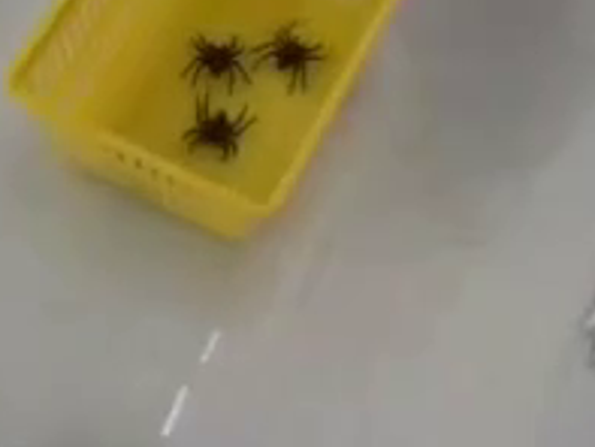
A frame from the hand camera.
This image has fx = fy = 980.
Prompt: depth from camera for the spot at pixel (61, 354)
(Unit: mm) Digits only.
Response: 369

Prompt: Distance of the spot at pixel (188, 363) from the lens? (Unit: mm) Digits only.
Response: 375

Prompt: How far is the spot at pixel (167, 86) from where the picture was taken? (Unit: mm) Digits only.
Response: 424

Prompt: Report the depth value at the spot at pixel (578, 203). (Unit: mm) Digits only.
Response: 431

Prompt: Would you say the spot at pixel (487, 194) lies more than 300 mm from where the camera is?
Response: yes

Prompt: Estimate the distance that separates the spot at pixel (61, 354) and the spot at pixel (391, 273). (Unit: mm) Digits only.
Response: 136

